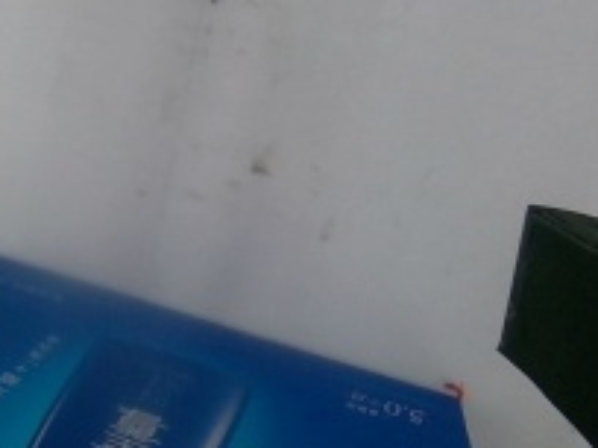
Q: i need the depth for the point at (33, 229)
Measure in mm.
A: 305 millimetres
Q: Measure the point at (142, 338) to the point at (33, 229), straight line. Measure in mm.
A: 86 millimetres
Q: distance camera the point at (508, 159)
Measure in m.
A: 0.279 metres
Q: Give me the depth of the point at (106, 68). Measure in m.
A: 0.280 metres
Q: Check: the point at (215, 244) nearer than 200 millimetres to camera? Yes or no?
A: no
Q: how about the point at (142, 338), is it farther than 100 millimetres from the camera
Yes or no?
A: yes
